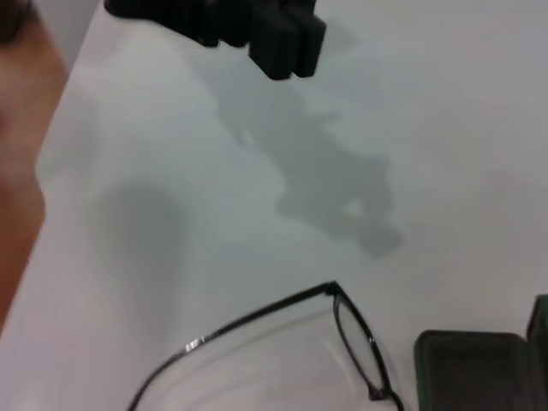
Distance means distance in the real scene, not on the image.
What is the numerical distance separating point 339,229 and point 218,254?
8.6 cm

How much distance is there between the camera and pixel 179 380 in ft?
0.994

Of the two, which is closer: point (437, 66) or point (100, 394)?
point (100, 394)

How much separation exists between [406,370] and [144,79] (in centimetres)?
30.7

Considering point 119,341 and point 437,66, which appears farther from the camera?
point 437,66

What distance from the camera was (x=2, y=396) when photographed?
297 millimetres

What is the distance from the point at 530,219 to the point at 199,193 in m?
0.241

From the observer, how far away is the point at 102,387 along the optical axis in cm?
30.0

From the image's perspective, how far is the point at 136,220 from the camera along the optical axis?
36.0cm

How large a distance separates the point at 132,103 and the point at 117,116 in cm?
1.7

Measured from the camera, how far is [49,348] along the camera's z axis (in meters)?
0.312

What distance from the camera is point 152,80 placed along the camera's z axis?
0.439 m

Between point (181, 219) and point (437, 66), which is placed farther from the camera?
point (437, 66)

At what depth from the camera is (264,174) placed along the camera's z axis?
38.9 centimetres

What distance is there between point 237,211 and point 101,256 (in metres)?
0.095

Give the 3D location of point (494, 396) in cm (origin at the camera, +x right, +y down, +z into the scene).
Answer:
(11.9, 10.6, 29.1)

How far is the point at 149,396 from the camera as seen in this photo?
29.8cm

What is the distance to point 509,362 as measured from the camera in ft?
0.988

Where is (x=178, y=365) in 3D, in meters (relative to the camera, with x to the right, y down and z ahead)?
(-0.060, 0.093, 0.307)

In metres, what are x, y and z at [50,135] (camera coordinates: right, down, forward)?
(-0.175, -0.054, 0.400)

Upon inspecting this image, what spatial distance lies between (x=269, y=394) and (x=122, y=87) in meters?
0.275
